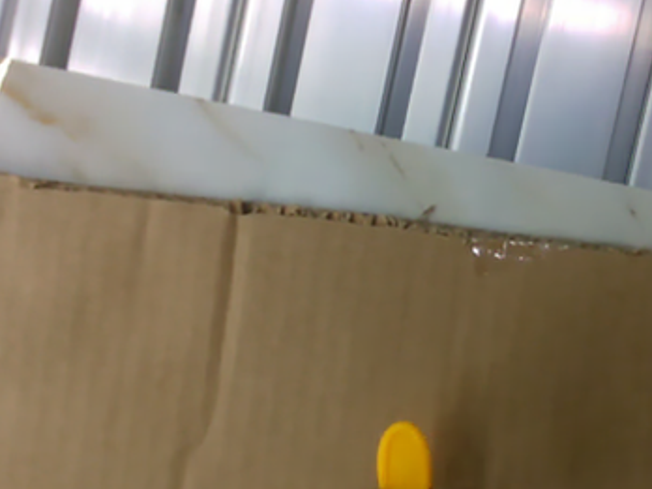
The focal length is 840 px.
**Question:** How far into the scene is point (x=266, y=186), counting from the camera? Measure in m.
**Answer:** 0.297 metres

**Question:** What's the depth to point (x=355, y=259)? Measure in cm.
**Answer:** 28.6 centimetres

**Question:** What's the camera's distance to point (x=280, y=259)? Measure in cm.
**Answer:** 28.9 centimetres

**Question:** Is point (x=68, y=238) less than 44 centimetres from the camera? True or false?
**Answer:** True

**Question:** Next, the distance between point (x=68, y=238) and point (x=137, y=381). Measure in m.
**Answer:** 0.054 metres

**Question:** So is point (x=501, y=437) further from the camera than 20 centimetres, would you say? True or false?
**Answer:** True

